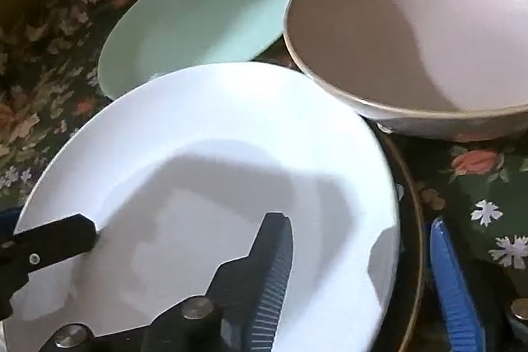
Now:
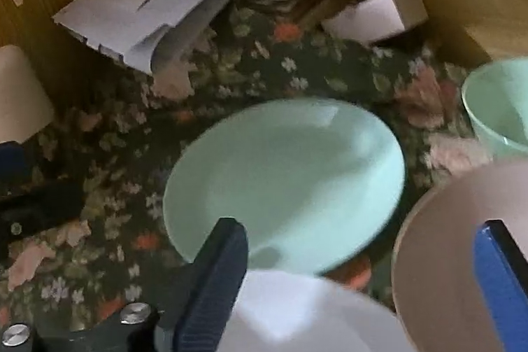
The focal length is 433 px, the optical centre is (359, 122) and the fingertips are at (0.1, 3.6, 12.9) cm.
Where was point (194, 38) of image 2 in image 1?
out of view
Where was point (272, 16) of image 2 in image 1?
out of view
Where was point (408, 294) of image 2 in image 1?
[308, 45]
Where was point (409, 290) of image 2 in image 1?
[310, 40]
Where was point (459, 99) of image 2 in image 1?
out of view
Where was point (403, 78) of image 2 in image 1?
out of view
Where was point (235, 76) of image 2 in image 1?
out of view
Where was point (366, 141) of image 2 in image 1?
out of view
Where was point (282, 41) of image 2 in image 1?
out of view
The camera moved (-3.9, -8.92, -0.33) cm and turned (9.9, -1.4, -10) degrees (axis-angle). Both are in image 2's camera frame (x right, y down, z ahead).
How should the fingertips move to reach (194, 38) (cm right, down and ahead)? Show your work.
In image 1: out of view, so can't triangulate
Depth by eye ≈ 31.8 cm
Right of the camera ≈ -13.0 cm
Down from the camera ≈ -6.6 cm
From the fingertips = (right, down, depth) − fingertips = (-13.0, -6.6, 31.8) − (0.1, 3.6, 12.9) = (-13.1, -10.2, 18.9) cm
Between the fingers? no
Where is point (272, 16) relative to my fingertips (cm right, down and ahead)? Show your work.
In image 1: out of view, so can't triangulate
Depth by eye ≈ 33.2 cm
Right of the camera ≈ -6.9 cm
Down from the camera ≈ -8.4 cm
From the fingertips = (right, down, depth) − fingertips = (-6.9, -8.4, 33.2) − (0.1, 3.6, 12.9) = (-7.0, -12.0, 20.3) cm
Between the fingers? no
